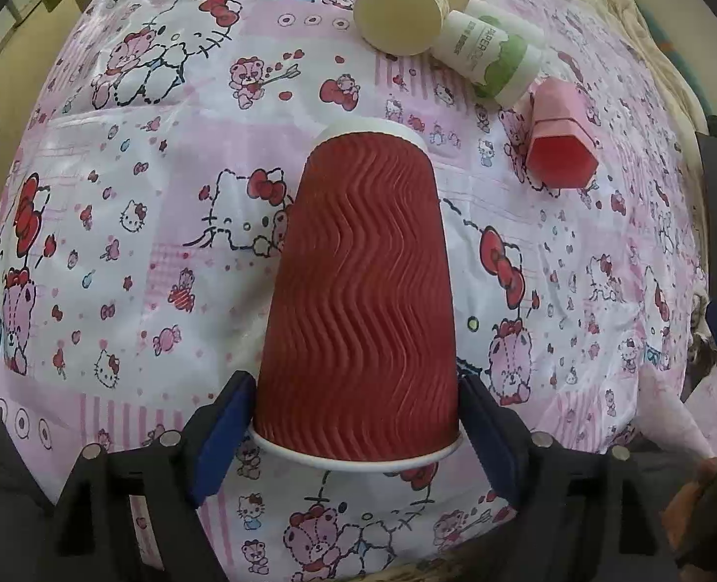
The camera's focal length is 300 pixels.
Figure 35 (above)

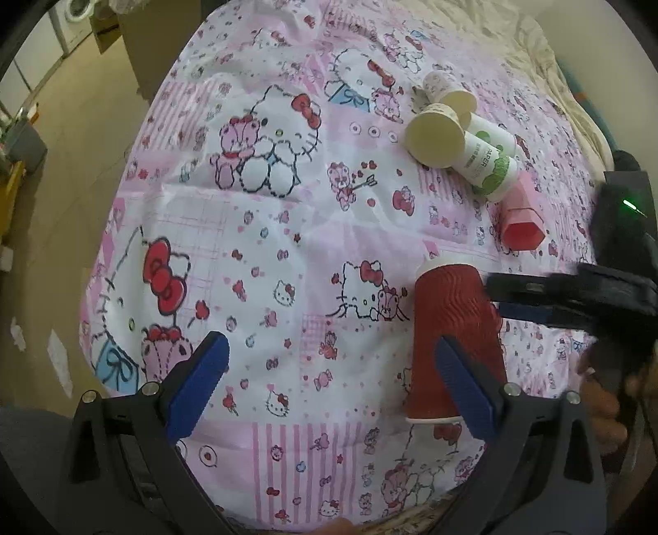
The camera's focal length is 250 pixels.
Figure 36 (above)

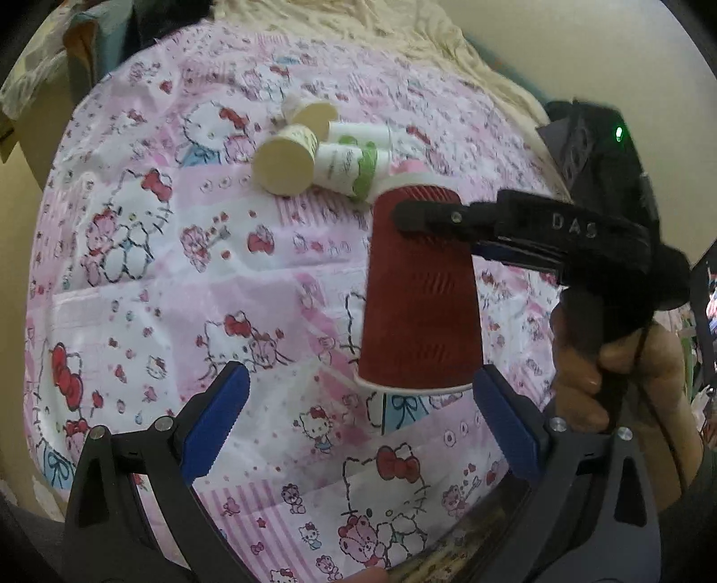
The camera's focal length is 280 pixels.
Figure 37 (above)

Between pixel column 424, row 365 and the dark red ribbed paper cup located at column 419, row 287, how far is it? The distance is about 4.2 cm.
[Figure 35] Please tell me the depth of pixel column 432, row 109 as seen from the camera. Somewhere near 19.6 cm.
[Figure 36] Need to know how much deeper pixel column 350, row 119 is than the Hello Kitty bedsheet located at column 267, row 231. It's 6.1 cm farther away.
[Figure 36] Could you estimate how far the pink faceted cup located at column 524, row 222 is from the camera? The depth is 24.8 cm.
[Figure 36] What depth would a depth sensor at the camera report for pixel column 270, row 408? The depth is 15.5 cm.
